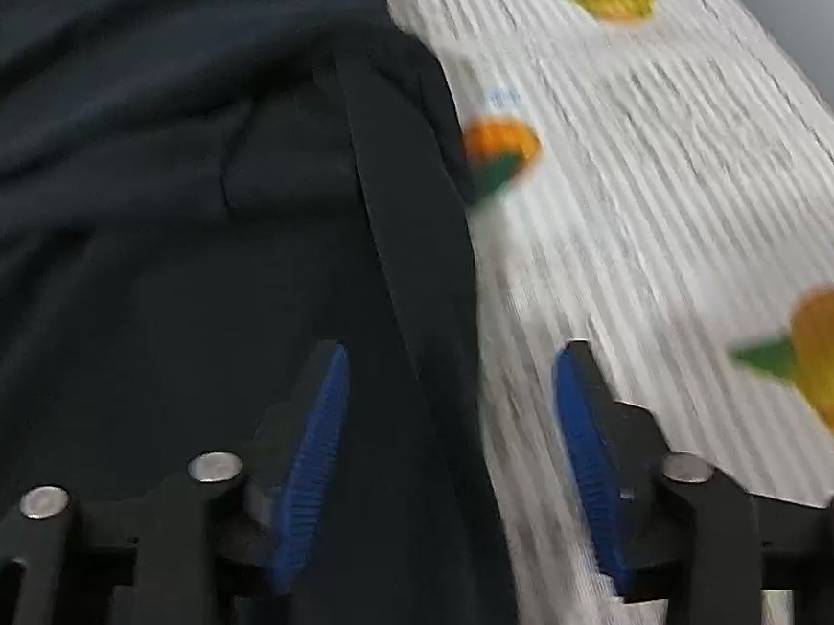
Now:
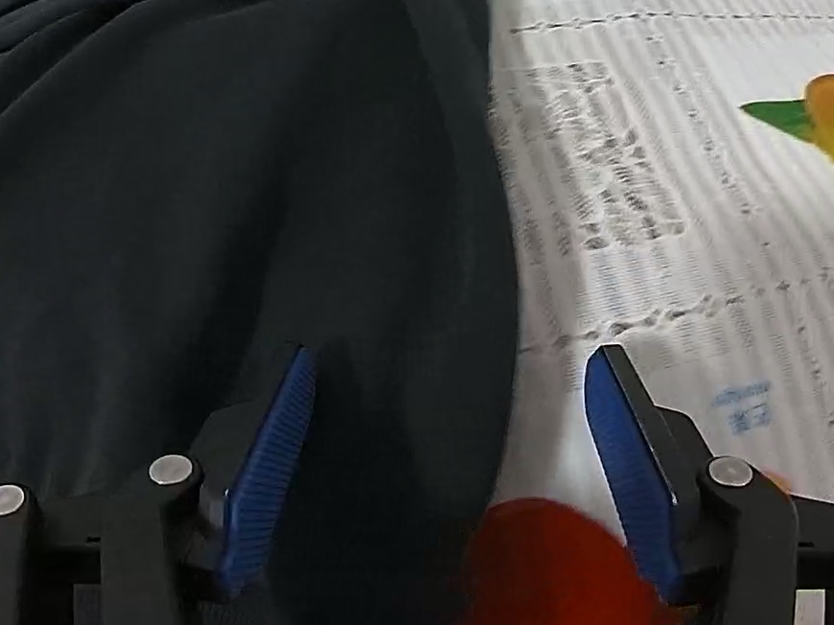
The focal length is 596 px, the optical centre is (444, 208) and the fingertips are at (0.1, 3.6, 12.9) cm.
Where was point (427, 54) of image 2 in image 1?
[407, 334]
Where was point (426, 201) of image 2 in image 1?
[428, 519]
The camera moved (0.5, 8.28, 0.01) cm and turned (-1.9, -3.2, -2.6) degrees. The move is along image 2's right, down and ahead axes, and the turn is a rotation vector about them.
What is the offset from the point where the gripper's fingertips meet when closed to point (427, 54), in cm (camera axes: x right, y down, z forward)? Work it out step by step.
Match in image 1: (407, 334)
Lens distortion: small
With the camera's turn undone = (407, 334) rotated by (1.9, 3.2, 2.6) degrees = (435, 312)
Parallax in y = 312 − 54 = 258 px
Pixels from centre = 312 − 208 = 104 px
Depth = (focal length × move down − pixels from centre × move ahead) / parallax = (596 × 8.28 − 104 × 0.01) / 258 = (4934.88 − 1.04) / 258 = 4933.84 / 258 = 19.1 cm
Right of the camera ≈ -0.6 cm
Down from the camera ≈ -5.1 cm
Offset = (right, down, depth) − fingertips = (-0.6, -5.1, 19.1) − (0.1, 3.6, 12.9) = (-0.7, -8.7, 6.2) cm
Between the fingers? no
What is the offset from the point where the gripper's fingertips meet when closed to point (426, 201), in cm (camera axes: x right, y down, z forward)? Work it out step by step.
Match in image 1: (428, 519)
Lens distortion: too large to triangulate
Depth by eye ≈ 15.6 cm
Right of the camera = (x − centre x) × depth / focal length = (426 − 444) × 15.6 / 596 = -0.5 cm
Down from the camera = (y − centre y) × depth / focal length = (201 − 208) × 15.6 / 596 = -0.2 cm
Offset = (right, down, depth) − fingertips = (-0.5, -0.2, 15.6) − (0.1, 3.6, 12.9) = (-0.6, -3.8, 2.7) cm
Between the fingers? no
